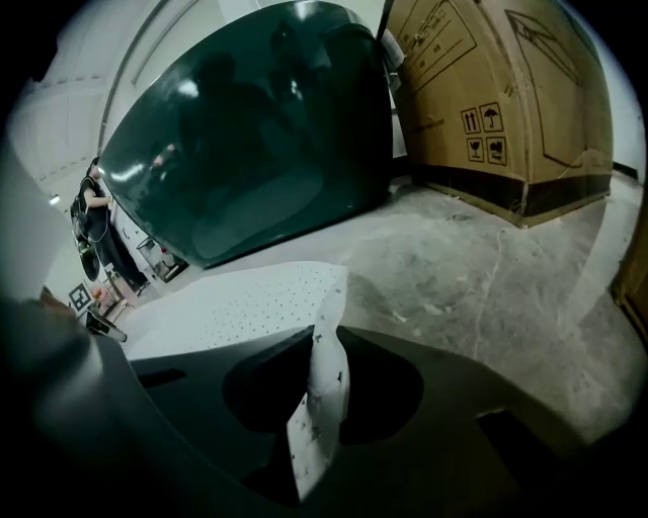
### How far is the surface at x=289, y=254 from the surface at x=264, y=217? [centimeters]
approximately 12.2 cm

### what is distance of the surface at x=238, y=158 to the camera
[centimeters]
approximately 27.8 cm

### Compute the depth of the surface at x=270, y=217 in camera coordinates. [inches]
approximately 14.7 in

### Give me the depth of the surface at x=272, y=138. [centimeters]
approximately 26.3 cm

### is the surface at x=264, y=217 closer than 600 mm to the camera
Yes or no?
yes

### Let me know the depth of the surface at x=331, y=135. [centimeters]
approximately 27.0 cm

